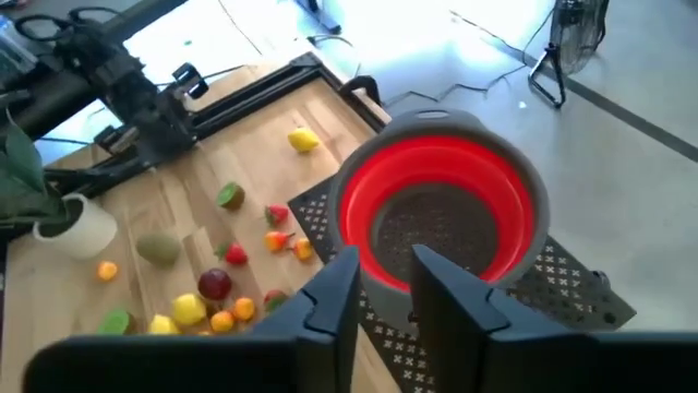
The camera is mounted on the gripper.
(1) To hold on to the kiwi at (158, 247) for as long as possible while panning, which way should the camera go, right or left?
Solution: left
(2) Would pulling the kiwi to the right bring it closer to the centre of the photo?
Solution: yes
